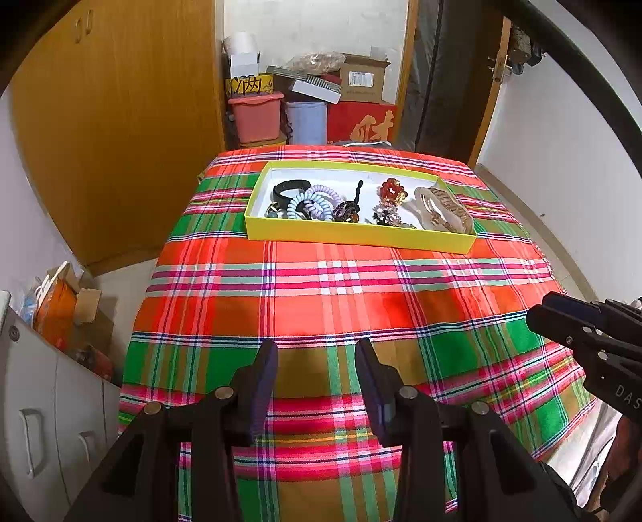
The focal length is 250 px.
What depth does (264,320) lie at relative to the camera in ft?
0.70

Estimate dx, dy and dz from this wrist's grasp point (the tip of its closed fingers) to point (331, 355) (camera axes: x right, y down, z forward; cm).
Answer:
(1.1, 2.7, 6.6)

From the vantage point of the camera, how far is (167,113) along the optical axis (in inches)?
19.68

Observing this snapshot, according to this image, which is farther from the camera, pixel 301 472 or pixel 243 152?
pixel 243 152

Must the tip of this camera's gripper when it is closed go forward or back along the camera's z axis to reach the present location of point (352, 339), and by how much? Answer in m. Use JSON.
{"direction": "forward", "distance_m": 0.076}

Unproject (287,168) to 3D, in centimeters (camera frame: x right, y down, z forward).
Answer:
(-4.7, -17.3, 35.3)

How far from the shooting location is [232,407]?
72mm

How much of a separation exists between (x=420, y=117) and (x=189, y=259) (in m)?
1.98

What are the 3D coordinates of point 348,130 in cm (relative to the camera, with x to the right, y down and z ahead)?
(15.2, -75.6, 107.6)

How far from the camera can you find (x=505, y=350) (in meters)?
0.20

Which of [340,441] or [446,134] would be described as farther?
[446,134]

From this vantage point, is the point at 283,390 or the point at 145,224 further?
the point at 145,224

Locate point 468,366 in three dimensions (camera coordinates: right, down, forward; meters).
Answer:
(0.139, 0.080, 0.188)

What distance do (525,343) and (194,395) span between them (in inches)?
13.29

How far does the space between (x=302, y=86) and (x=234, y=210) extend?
84.2 cm

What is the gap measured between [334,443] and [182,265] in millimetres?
234

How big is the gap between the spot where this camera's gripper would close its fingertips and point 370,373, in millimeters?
45

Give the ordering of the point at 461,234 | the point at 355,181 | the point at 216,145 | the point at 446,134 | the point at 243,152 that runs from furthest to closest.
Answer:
1. the point at 446,134
2. the point at 216,145
3. the point at 243,152
4. the point at 355,181
5. the point at 461,234

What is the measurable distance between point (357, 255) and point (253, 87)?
35.56 inches

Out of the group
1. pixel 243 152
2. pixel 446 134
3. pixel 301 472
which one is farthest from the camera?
pixel 446 134

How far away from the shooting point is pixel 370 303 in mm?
230

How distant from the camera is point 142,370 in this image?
170 mm

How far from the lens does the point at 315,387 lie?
179 millimetres

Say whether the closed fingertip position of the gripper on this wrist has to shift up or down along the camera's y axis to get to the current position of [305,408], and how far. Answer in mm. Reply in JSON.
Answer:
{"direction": "down", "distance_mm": 61}

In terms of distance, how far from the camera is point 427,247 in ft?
0.90

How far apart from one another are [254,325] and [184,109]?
0.71 metres

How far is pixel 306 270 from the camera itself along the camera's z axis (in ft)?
0.83
